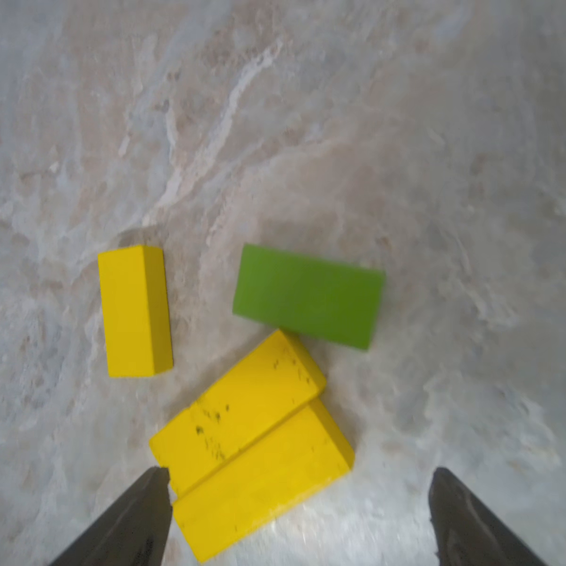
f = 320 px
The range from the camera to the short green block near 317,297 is 130 millimeters.
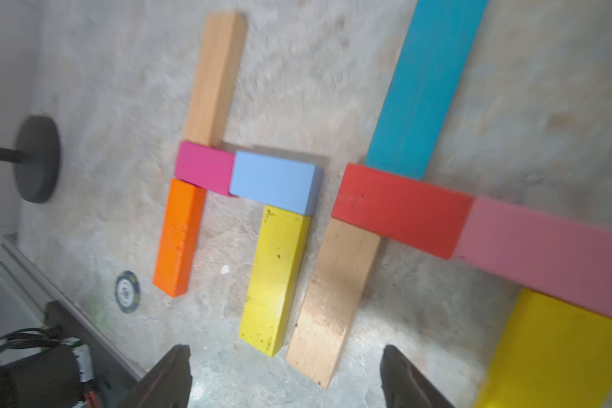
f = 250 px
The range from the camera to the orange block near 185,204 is 200 millimeters.
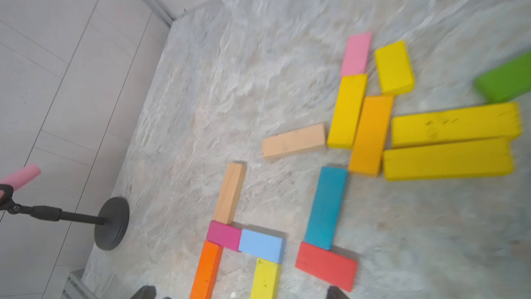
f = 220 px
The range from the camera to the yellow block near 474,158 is 199 millimeters.
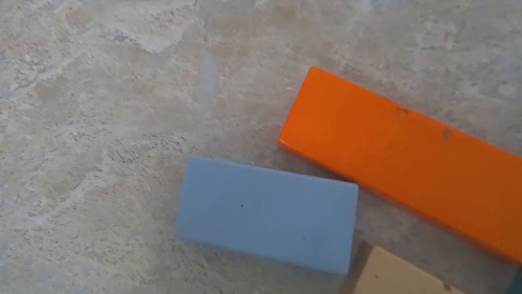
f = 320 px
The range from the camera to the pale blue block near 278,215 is 114 millimeters.
